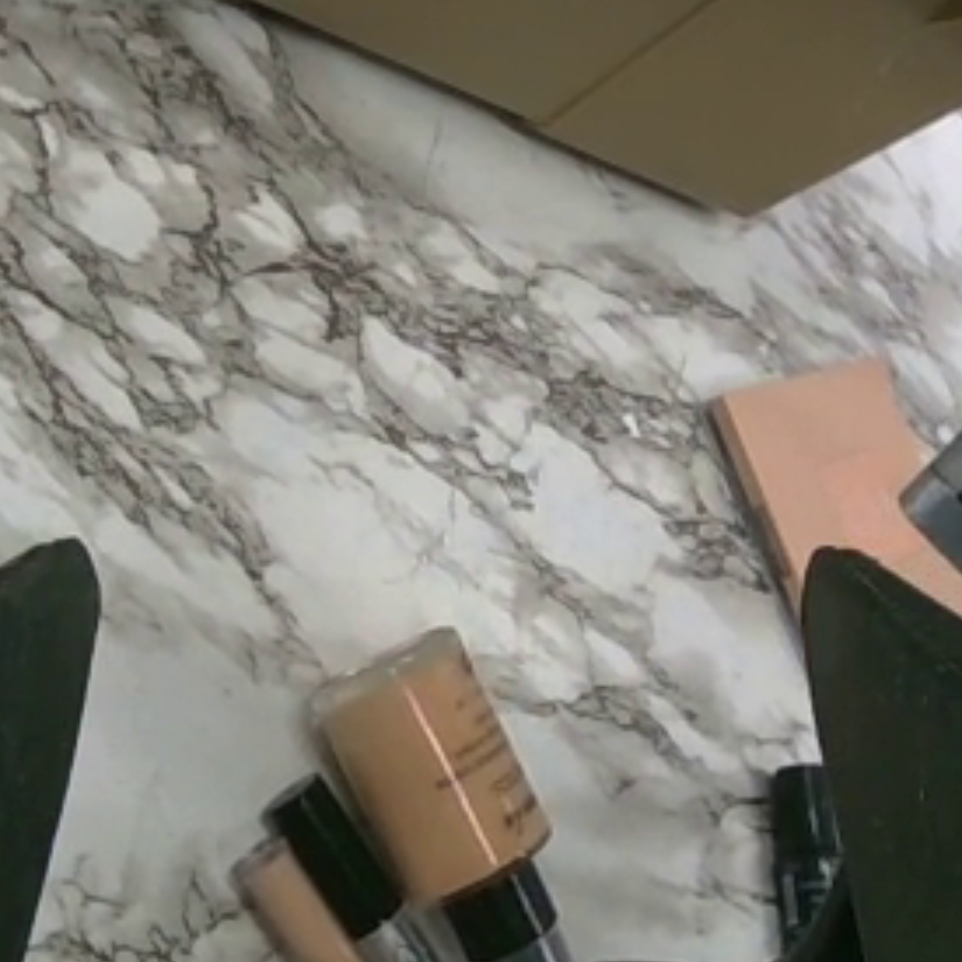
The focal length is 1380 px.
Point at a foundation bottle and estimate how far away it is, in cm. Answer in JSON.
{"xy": [414, 736], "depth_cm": 29.9}
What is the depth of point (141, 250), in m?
0.334
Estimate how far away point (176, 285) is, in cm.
33.7
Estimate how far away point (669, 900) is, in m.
0.366
